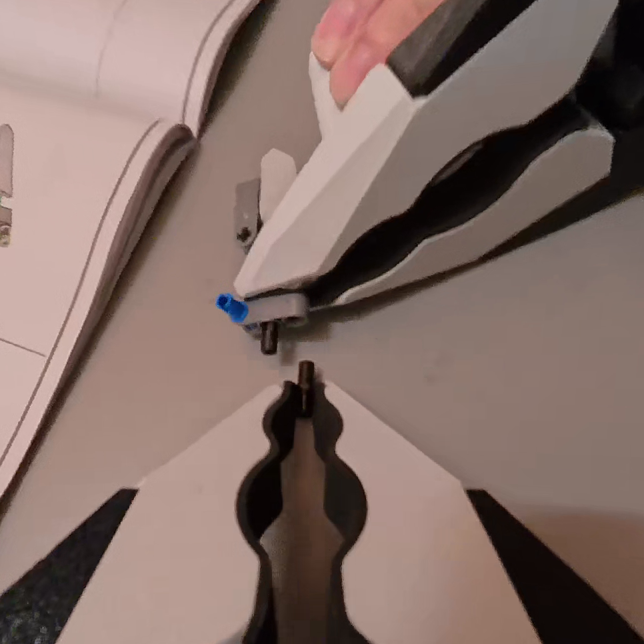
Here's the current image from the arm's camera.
Need depth of pixel (233,589) from the camera. (in cm) Format: JSON
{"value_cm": 7.0}
Under 20 centimetres from the camera, pixel (127,438)? Format: JSON
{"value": true}
Give me the range from the camera to pixel (235,303). (in cm) Format: JSON
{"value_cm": 15.0}
How far is pixel (611,289) from pixel (233,589) (cm)? Format: JSON
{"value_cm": 14.3}
Pixel (611,289) — depth (cm)? Format: JSON
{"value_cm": 16.6}
distance from camera to pixel (111,546) (cm)? Format: JSON
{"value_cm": 7.7}
Is pixel (568,145) out past 7 centimetres from the camera? Format: JSON
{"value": true}
